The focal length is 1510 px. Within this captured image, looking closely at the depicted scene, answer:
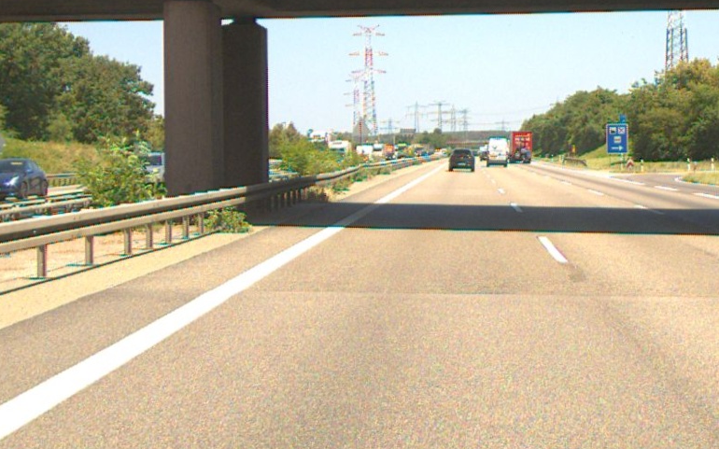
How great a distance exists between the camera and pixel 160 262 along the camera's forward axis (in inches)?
814

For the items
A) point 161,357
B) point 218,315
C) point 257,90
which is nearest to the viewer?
point 161,357

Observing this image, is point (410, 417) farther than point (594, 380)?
No

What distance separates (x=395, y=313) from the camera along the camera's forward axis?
14.6 m

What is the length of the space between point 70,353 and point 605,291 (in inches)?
289

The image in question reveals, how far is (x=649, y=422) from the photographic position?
8589 mm

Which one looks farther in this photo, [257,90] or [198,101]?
[257,90]

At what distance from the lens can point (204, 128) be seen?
103 feet

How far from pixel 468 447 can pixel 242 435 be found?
1206 millimetres

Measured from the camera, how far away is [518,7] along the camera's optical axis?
37.5 metres

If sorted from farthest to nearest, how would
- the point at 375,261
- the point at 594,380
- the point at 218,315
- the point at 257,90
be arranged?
the point at 257,90
the point at 375,261
the point at 218,315
the point at 594,380

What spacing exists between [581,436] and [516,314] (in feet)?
20.9

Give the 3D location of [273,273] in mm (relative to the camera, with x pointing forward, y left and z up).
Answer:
(19098, 1058, -580)

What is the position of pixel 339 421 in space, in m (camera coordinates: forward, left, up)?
(8.64, 0.11, -1.06)

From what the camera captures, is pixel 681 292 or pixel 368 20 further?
pixel 368 20

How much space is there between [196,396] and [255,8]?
27857 millimetres

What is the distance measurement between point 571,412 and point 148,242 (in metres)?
17.5

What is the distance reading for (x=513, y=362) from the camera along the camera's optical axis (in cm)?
1114

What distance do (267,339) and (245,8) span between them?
24994mm

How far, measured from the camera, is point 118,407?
9.14 m

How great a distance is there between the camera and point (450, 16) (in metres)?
39.2

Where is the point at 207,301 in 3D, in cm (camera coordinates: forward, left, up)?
(1551, 151, -73)

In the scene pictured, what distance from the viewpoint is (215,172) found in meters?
31.7
